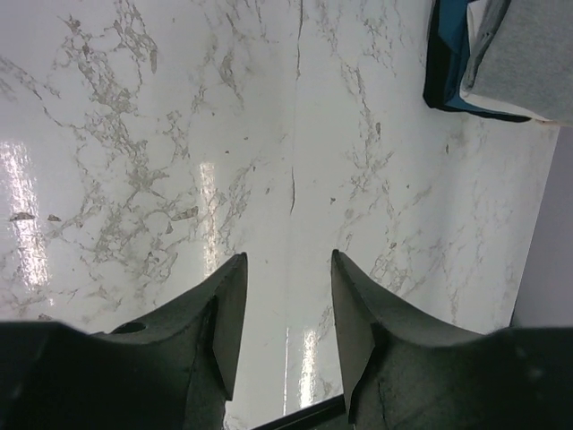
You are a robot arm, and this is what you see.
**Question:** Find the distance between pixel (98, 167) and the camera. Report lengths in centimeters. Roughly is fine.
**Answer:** Maybe 29cm.

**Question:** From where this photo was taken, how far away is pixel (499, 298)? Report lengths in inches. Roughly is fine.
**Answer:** Approximately 26in.

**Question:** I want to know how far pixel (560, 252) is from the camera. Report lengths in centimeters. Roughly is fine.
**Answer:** Depth: 68cm.

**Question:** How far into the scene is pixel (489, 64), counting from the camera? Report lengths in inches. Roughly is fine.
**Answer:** Looks like 15in.

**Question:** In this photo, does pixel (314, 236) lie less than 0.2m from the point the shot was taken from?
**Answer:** no

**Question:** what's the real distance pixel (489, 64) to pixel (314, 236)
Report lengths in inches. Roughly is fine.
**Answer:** Roughly 10in in a straight line.

